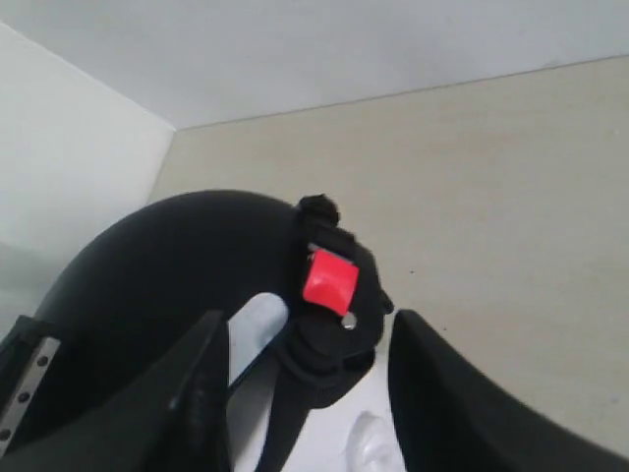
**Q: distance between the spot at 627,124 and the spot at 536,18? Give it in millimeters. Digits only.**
143

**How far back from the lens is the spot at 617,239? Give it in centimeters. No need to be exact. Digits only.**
46

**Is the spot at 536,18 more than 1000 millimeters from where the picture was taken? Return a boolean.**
false

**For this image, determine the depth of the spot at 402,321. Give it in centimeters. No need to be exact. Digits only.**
11

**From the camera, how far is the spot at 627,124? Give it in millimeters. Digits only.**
495

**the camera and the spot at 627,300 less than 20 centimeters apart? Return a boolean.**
false

